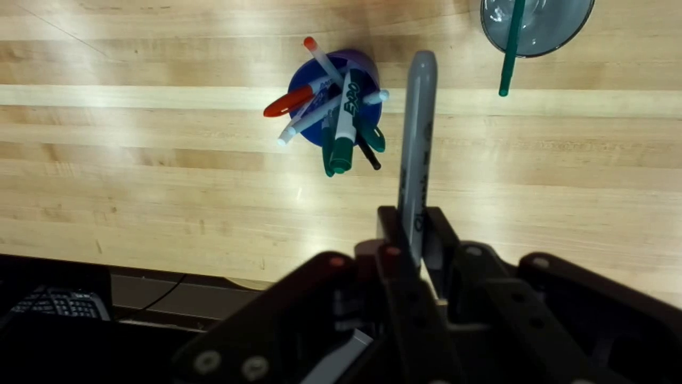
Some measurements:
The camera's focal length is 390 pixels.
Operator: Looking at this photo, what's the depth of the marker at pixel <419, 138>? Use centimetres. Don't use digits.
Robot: fifteen centimetres
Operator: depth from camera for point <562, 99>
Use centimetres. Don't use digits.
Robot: thirty-nine centimetres
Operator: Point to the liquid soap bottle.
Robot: not found
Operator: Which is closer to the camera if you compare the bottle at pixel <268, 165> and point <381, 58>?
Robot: no bottle in this image
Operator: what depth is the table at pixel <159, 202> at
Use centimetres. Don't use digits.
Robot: fifty-three centimetres
